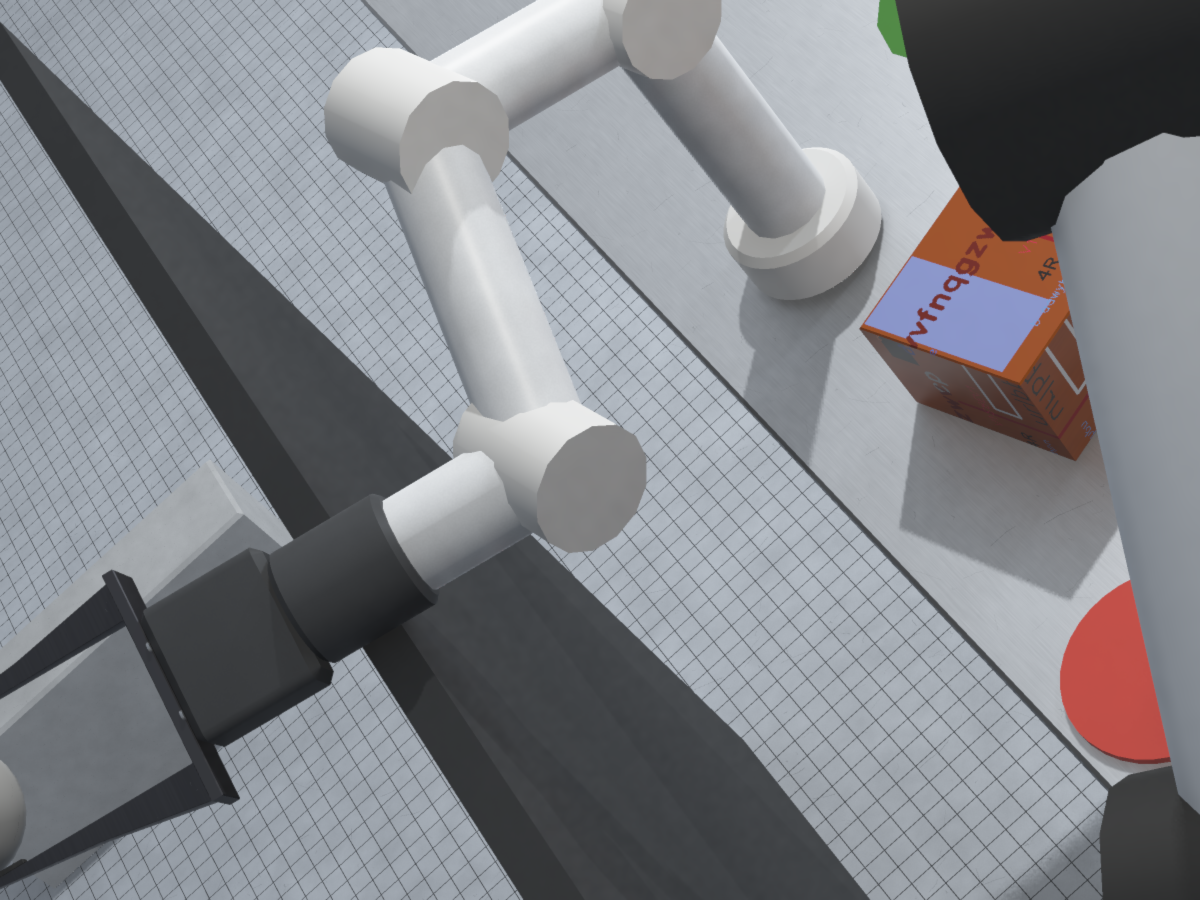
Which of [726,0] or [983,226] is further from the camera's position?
[726,0]

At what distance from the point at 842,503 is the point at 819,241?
5.55 inches

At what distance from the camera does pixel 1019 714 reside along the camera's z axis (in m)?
2.129

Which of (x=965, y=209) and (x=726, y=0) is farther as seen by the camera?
(x=726, y=0)

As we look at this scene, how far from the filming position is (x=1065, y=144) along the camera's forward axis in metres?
0.665

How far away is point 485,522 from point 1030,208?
17.42 inches

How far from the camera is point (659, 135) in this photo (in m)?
1.438

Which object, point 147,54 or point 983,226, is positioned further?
point 147,54

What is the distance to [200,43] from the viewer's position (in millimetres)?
3400

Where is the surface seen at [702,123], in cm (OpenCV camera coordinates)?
(4.9, -15.5, 122.5)

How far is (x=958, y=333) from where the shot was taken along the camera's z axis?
114.9 cm

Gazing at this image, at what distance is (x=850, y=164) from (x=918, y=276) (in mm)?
132

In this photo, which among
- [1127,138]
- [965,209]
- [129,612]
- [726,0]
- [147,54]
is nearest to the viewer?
[1127,138]

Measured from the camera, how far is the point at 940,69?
0.666m

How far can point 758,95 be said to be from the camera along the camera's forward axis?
124.6cm

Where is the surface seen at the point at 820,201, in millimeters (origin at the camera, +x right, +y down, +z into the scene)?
(110, -124, 1284)

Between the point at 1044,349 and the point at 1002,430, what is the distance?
7.3 centimetres

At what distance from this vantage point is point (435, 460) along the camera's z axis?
1.827 m

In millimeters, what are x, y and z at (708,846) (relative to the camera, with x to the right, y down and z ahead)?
(61, 222, 1442)

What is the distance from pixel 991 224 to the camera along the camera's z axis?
2.269ft

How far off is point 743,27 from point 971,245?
32.5cm

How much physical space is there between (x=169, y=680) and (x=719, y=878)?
0.386 m

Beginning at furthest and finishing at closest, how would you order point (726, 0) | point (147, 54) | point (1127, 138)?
point (147, 54) > point (726, 0) > point (1127, 138)
